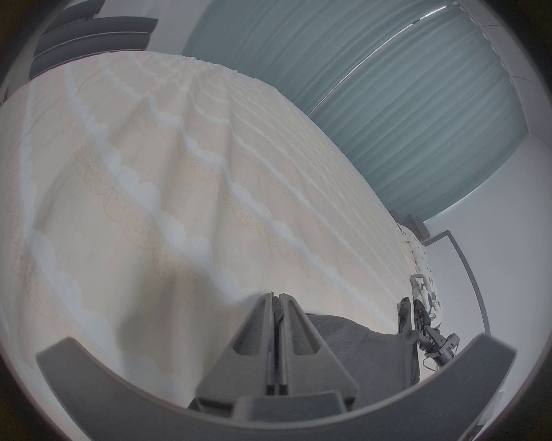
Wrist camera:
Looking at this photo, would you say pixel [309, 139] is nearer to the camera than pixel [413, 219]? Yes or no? Yes.
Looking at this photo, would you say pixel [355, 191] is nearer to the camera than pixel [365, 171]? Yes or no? Yes.
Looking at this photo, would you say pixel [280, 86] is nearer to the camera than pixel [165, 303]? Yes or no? No.
